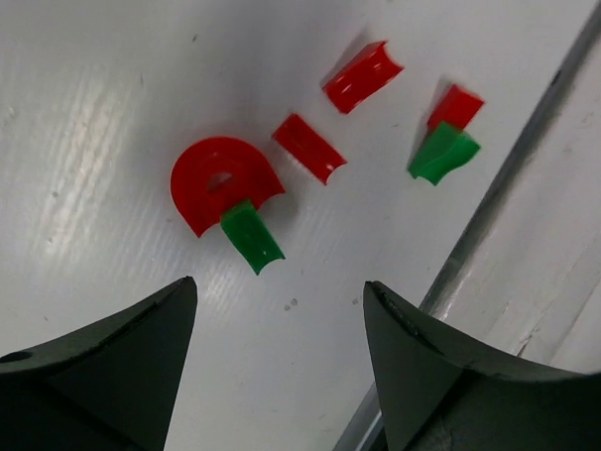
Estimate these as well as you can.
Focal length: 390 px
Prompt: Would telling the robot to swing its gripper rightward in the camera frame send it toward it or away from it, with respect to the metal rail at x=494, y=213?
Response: Toward it

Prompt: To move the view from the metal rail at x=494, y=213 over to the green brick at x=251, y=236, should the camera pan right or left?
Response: Left

